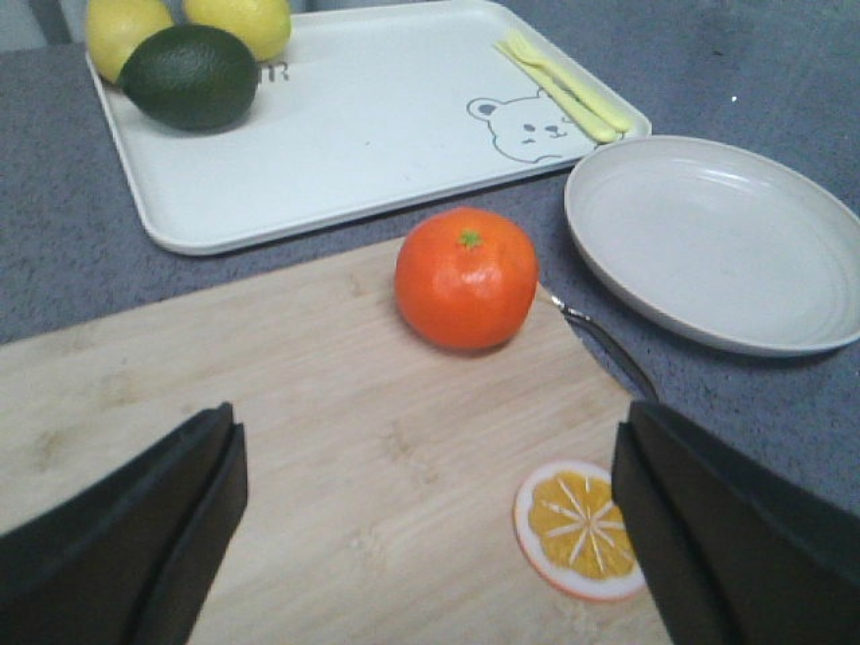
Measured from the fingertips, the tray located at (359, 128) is 0.403m away.
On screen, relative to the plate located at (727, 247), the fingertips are lower.
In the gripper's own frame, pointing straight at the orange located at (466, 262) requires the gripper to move down.
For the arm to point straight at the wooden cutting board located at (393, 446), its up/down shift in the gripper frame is 0.093m down.
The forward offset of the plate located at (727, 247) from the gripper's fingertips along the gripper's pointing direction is 0.331m.
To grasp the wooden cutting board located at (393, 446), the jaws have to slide left.
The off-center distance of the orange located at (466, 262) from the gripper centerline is 0.020m right.
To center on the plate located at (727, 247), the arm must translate right.
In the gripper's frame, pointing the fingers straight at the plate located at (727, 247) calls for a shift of 0.204m right and 0.055m down.
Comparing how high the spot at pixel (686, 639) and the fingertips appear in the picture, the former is lower.
